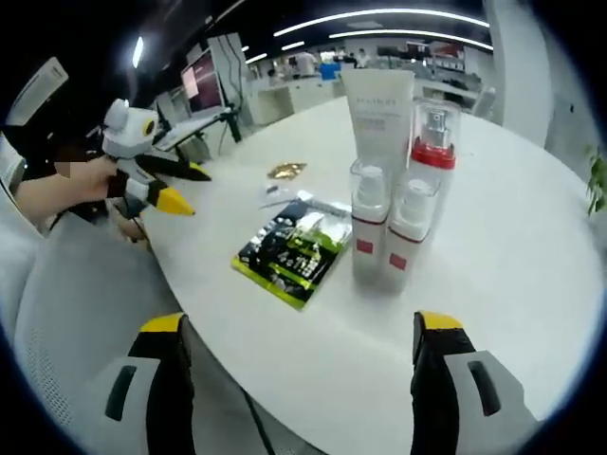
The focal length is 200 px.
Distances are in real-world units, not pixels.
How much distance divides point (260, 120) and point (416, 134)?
143.01 inches

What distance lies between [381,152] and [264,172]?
32.1cm

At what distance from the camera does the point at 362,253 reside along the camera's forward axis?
0.17 m

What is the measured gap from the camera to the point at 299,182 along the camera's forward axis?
1.201ft

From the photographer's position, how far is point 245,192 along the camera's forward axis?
382 millimetres

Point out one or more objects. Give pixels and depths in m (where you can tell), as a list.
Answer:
- round white table (512, 256)
- tall white tube (382, 112): 0.129 m
- red collar (433, 157): 0.118 m

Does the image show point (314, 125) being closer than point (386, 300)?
No

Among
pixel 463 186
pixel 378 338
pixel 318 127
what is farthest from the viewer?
pixel 318 127

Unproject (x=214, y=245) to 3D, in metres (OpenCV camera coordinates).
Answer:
(-0.133, 0.026, 0.292)

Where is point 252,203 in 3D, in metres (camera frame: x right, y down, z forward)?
(-0.084, -0.044, 0.349)

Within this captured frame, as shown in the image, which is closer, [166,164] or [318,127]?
[166,164]

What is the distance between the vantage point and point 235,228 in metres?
0.31

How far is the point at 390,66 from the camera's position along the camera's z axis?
304.5cm

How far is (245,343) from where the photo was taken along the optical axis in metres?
0.18

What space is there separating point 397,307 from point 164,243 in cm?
39.7

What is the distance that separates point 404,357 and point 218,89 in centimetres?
76.6

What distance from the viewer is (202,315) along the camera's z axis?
0.21 metres

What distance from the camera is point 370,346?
15.1 centimetres
